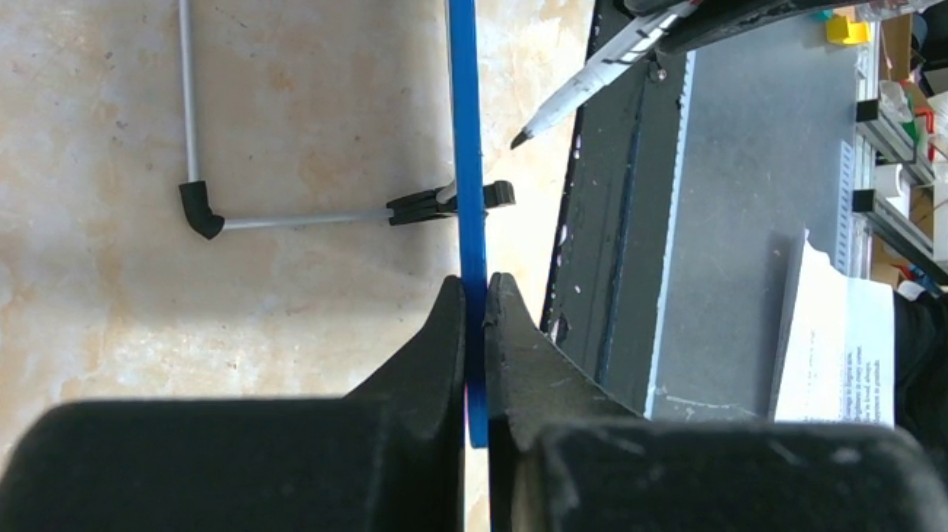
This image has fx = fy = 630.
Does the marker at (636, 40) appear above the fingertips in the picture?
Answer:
Yes.
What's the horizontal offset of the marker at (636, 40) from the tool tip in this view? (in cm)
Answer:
In the left-right direction, the marker at (636, 40) is displaced from the claw by 4.6 cm right.
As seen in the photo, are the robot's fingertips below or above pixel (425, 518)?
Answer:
The robot's fingertips appear above pixel (425, 518) in the photo.
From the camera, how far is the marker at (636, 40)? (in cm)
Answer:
The camera depth at the marker at (636, 40) is 18.9 cm.
